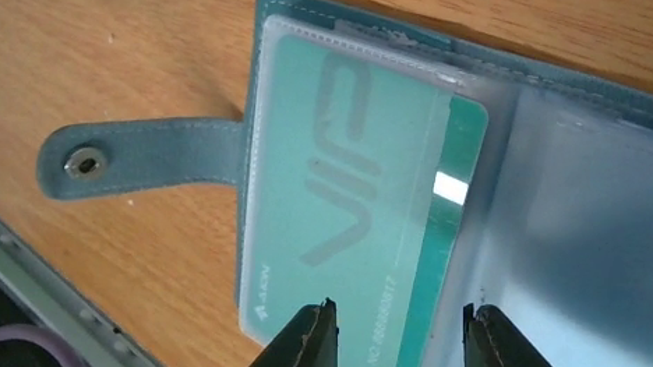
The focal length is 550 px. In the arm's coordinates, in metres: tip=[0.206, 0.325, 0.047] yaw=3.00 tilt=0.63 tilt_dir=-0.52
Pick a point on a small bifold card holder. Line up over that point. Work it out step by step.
Small bifold card holder: at (420, 172)
Going straight down, the gripper lands at: (468, 276)
Error right in the image ≈ -0.011 m
Error up in the image ≈ 0.022 m
Image right, in the arm's axes = (cos(yaw), sin(yaw)) = (cos(3.00), sin(3.00)) = (-0.990, 0.141)
Image up, in the arm's axes = (-sin(yaw), cos(yaw)) = (-0.141, -0.990)
Move = error right * image right + error up * image up = -0.011 * (-0.990, 0.141) + 0.022 * (-0.141, -0.990) = (0.008, -0.023) m
Goal = tip + move = (0.206, 0.325) + (0.008, -0.023) = (0.214, 0.302) m
Distance to move = sqrt(0.008^2 + (-0.023)^2) = 0.024 m
Lined up already (within 0.02 m)? 0.024 >= 0.02, so no
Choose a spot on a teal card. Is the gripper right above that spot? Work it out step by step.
Teal card: at (367, 150)
Going straight down, the gripper lands at: (468, 276)
Error right in the image ≈ -0.024 m
Error up in the image ≈ 0.025 m
Image right, in the arm's axes = (cos(yaw), sin(yaw)) = (cos(3.00), sin(3.00)) = (-0.990, 0.141)
Image up, in the arm's axes = (-sin(yaw), cos(yaw)) = (-0.141, -0.990)
Move = error right * image right + error up * image up = -0.024 * (-0.990, 0.141) + 0.025 * (-0.141, -0.990) = (0.020, -0.028) m
Goal = tip + move = (0.206, 0.325) + (0.020, -0.028) = (0.226, 0.297) m
Distance to move = sqrt(0.020^2 + (-0.028)^2) = 0.034 m
Lined up (within 0.02 m)? 0.034 >= 0.02, so no
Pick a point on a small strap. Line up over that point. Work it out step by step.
Small strap: at (95, 158)
Going straight down, the gripper lands at: (468, 276)
Error right in the image ≈ -0.093 m
Error up in the image ≈ 0.018 m
Image right, in the arm's axes = (cos(yaw), sin(yaw)) = (cos(3.00), sin(3.00)) = (-0.990, 0.141)
Image up, in the arm's axes = (-sin(yaw), cos(yaw)) = (-0.141, -0.990)
Move = error right * image right + error up * image up = -0.093 * (-0.990, 0.141) + 0.018 * (-0.141, -0.990) = (0.090, -0.031) m
Goal = tip + move = (0.206, 0.325) + (0.090, -0.031) = (0.296, 0.294) m
Distance to move = sqrt(0.090^2 + (-0.031)^2) = 0.095 m
Lined up already (within 0.02 m)? 0.095 >= 0.02, so no
